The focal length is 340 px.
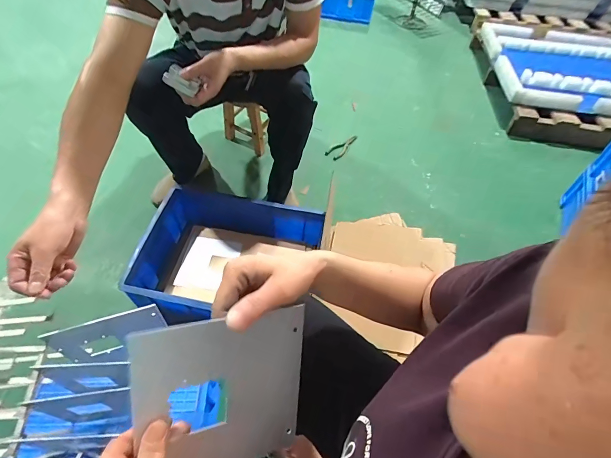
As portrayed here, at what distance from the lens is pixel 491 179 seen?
5.044 feet

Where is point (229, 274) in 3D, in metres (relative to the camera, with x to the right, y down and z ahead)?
(-0.070, 0.042, 0.320)

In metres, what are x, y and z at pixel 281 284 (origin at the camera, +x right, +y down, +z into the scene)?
(-0.023, 0.052, 0.324)

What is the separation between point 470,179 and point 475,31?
1.453 metres

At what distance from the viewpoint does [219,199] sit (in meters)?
1.064

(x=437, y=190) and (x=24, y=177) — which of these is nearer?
(x=437, y=190)

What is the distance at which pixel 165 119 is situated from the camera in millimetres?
1014

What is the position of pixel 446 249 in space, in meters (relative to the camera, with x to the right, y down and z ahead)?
(0.446, 0.064, 1.090)

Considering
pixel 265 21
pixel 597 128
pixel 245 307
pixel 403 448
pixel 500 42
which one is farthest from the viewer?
pixel 500 42

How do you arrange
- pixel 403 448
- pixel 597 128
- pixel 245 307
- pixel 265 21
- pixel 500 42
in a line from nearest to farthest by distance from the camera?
pixel 403 448
pixel 245 307
pixel 265 21
pixel 597 128
pixel 500 42

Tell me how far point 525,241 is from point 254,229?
1.143 meters

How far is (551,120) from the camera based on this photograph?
5.311 feet

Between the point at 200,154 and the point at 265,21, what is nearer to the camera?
the point at 265,21

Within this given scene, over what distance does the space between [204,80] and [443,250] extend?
2.742ft

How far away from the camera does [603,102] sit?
60.22 inches

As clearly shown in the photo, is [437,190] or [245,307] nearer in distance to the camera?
[245,307]

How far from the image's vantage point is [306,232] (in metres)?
1.096

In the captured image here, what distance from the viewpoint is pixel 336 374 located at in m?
0.502

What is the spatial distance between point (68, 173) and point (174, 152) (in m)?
0.584

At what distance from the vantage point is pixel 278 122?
121.5 cm

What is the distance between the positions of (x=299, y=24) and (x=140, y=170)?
38.91 inches

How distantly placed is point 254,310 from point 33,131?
1834 mm

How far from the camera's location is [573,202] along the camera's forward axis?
135.9cm
